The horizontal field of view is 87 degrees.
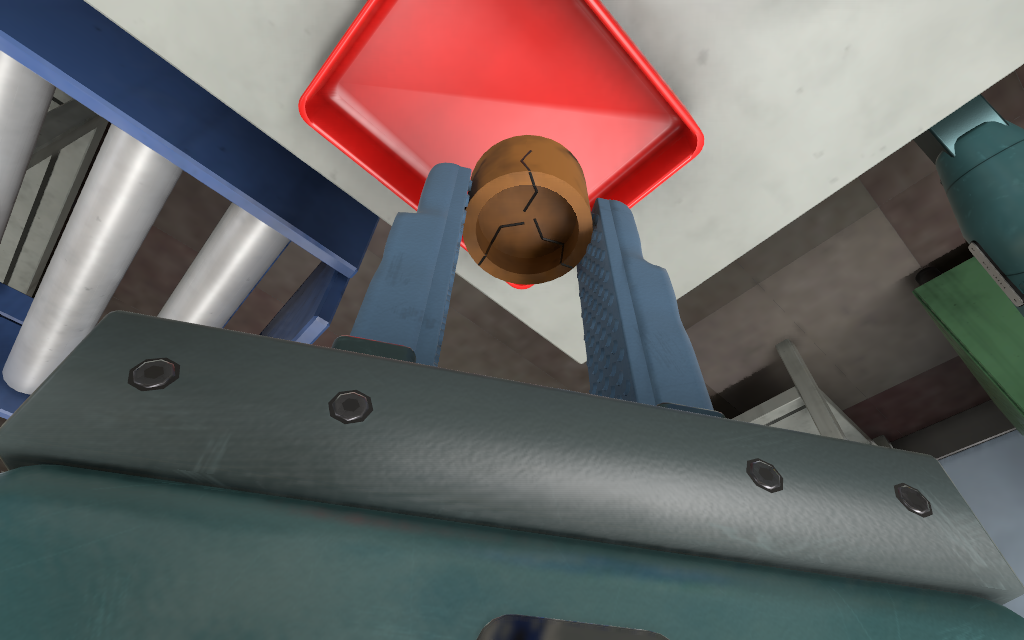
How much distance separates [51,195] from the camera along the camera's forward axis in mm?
1025

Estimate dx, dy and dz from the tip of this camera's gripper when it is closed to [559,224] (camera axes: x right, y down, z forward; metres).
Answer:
(0.009, 0.003, -0.002)

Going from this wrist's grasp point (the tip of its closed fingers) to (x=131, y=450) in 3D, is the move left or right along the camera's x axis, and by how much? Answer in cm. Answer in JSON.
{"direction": "left", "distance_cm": 4.0}

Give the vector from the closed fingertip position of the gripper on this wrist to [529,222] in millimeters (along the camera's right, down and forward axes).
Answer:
(1, 3, -3)

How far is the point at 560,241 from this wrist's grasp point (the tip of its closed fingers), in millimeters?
12

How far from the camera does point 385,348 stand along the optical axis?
0.080 meters

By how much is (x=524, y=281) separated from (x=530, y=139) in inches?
1.50

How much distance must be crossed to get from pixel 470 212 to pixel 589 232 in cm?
3.1

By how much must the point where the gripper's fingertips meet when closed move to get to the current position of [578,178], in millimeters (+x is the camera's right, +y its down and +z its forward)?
(13, -7, -10)

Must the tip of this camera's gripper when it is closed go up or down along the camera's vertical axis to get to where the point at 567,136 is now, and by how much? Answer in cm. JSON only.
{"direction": "up", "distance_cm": 5.4}

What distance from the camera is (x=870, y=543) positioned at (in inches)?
2.44

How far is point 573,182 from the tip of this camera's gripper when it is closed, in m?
0.020

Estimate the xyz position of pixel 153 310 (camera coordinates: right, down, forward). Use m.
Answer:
(-0.973, -0.026, 1.456)

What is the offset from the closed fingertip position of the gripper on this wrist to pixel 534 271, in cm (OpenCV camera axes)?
(0.2, 1.6, 0.0)

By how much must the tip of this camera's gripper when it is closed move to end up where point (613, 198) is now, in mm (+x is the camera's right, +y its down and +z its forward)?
(43, -27, 99)

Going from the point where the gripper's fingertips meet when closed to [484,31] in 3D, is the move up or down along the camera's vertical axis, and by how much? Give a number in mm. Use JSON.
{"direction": "up", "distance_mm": 87}

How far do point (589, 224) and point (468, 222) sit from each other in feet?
0.102

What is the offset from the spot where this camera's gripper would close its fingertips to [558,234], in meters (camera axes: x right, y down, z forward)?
(0.009, 0.006, 0.000)

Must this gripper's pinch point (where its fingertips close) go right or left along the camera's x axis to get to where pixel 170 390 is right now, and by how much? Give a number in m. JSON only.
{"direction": "left", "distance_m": 0.040}

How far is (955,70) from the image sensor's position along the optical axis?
0.226 metres
